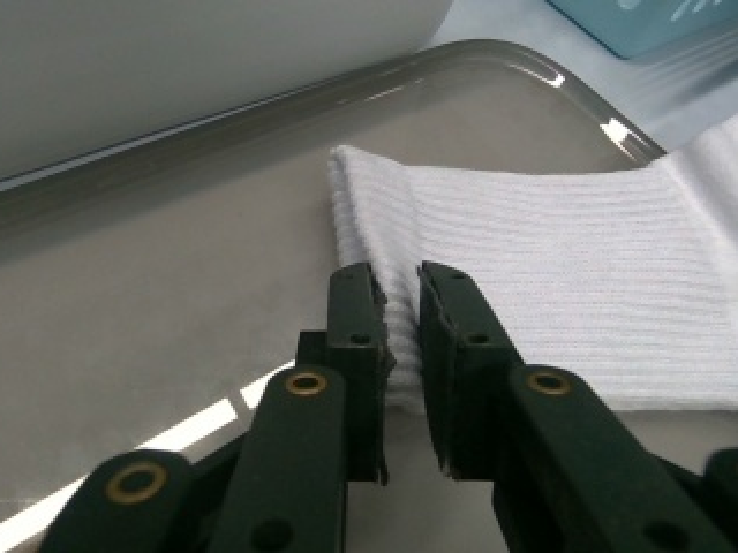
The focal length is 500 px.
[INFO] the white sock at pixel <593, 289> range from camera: 0.121 metres
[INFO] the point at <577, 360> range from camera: 0.109 metres
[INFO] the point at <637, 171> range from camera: 0.144 metres
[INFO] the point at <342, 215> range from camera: 0.117 metres
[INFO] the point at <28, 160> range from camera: 0.121 metres
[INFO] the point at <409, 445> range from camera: 0.104 metres
